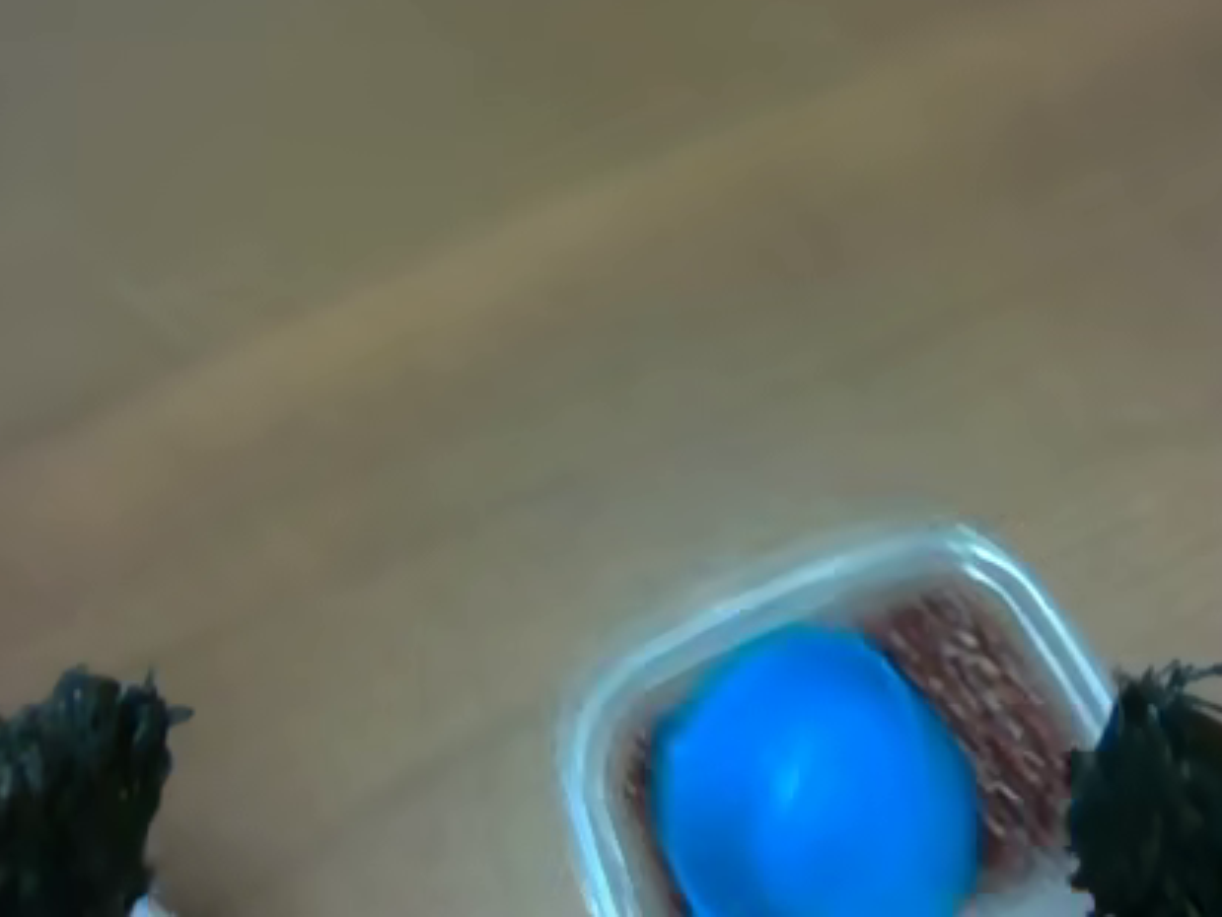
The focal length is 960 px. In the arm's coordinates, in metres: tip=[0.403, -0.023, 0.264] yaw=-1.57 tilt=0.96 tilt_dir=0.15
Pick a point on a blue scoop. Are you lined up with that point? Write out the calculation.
Blue scoop: pixel (812, 797)
Where the gripper would land if lowered vertically: (794, 860)
Offset right in the image ~ 0.006 m
Offset up in the image ~ 0.017 m
Image right, in the arm's axes = (cos(yaw), sin(yaw)) = (cos(-1.57), sin(-1.57)) = (0.001, -1.000)
Image up, in the arm's axes = (-sin(yaw), cos(yaw)) = (1.000, 0.001)
Move = offset right * image right + offset up * image up = 0.006 * (0.001, -1.000) + 0.017 * (1.000, 0.001) = (0.017, -0.006) m
Goal = tip + move = (0.403, -0.023) + (0.017, -0.006) = (0.420, -0.029) m
Length of the move = sqrt(0.017**2 + (-0.006)**2) = 0.018 m
Lined up (within 0.02 m)? 0.018 < 0.02, so yes
